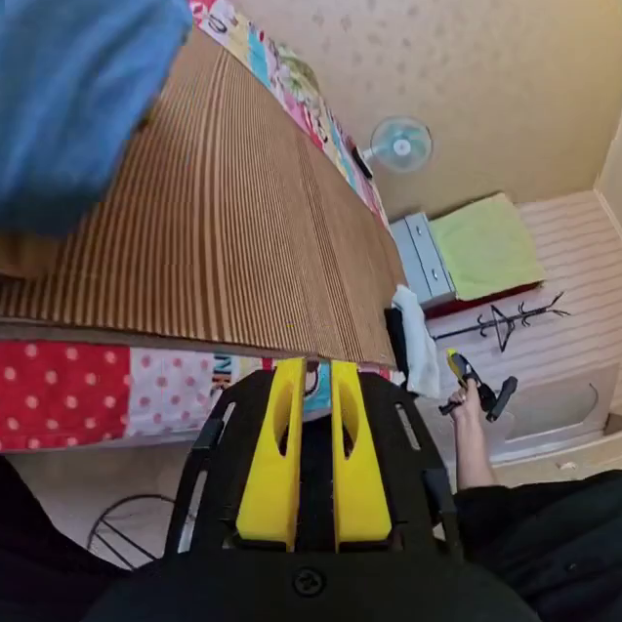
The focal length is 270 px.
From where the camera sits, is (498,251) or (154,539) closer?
(154,539)

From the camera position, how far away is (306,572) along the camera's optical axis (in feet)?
0.13

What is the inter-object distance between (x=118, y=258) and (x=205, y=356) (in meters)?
0.17

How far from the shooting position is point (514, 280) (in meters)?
2.63

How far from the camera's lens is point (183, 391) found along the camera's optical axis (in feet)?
1.09

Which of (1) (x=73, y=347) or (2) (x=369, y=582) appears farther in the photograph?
(1) (x=73, y=347)

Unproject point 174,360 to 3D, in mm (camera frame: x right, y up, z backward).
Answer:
(-175, -58, -324)

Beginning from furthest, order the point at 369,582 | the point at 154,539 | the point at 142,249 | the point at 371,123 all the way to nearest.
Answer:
the point at 371,123, the point at 154,539, the point at 142,249, the point at 369,582

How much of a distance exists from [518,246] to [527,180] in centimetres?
94.7

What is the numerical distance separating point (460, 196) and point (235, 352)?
360.5 centimetres

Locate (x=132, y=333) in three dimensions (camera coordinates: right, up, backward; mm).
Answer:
(-208, -18, -284)

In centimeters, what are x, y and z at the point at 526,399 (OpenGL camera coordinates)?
(257.7, -92.9, -254.1)

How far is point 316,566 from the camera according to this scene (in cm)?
4.0

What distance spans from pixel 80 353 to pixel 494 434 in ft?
11.57

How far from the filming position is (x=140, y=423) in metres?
0.29

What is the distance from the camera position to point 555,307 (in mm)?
2630

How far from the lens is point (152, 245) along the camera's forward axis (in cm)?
33.1

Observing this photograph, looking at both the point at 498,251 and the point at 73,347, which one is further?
the point at 498,251

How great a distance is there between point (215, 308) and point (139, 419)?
18.6 centimetres

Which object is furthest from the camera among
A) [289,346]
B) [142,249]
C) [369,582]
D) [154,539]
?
[154,539]

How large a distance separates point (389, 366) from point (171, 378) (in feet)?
2.49

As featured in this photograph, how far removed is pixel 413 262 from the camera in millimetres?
3148

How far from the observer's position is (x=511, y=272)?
266.5 cm
